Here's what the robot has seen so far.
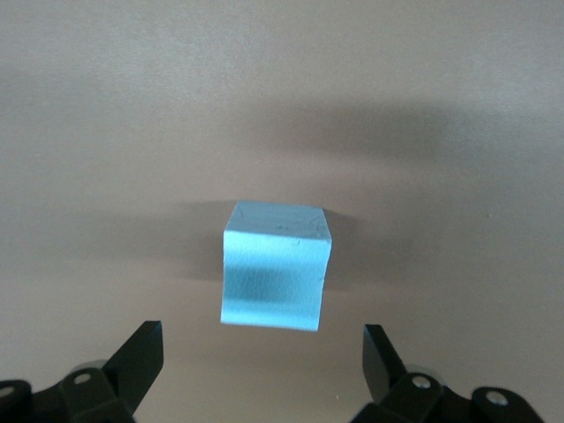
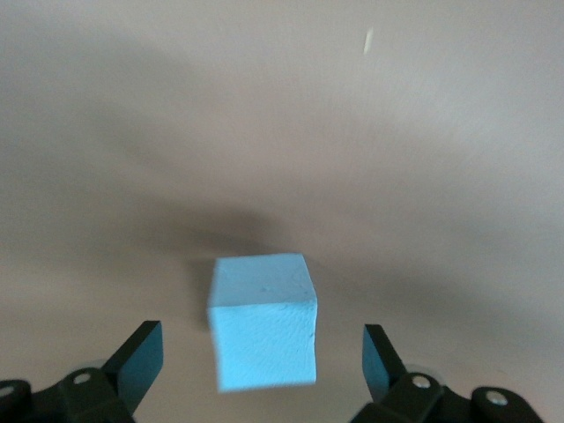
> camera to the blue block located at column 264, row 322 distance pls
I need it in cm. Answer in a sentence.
The blue block located at column 264, row 322 appears at a camera distance of 15.4 cm.
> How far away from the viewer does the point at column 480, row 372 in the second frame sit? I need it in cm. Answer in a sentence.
The distance between the lens and the point at column 480, row 372 in the second frame is 27.7 cm.
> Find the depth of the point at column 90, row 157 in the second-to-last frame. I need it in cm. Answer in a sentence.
From where the picture was taken, the point at column 90, row 157 in the second-to-last frame is about 22.7 cm away.
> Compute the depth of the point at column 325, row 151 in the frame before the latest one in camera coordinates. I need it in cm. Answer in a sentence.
Looking through the camera, the point at column 325, row 151 in the frame before the latest one is about 22.5 cm away.
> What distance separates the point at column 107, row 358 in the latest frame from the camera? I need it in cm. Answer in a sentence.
Along the camera's viewing axis, the point at column 107, row 358 in the latest frame is 23.4 cm out.
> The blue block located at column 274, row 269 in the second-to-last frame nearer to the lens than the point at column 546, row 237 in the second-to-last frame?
Yes
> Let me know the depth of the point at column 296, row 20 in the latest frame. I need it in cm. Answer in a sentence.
Seen from the camera, the point at column 296, row 20 in the latest frame lies at a depth of 18.2 cm.
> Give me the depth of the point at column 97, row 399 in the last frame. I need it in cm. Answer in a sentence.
The point at column 97, row 399 in the last frame has a depth from the camera of 9.2 cm.
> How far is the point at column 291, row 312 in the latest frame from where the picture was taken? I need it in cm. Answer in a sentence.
The point at column 291, row 312 in the latest frame lies at roughly 15.4 cm from the camera.
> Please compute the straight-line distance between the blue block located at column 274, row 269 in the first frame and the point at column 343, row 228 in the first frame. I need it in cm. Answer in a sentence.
Going straight from the blue block located at column 274, row 269 in the first frame to the point at column 343, row 228 in the first frame covers 7.7 cm.
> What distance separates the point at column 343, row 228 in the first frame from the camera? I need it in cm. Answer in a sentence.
By my estimate, the point at column 343, row 228 in the first frame is 24.3 cm from the camera.
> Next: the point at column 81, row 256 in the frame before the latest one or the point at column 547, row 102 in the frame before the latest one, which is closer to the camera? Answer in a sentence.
For the point at column 81, row 256 in the frame before the latest one versus the point at column 547, row 102 in the frame before the latest one, closer to the camera is the point at column 547, row 102 in the frame before the latest one.
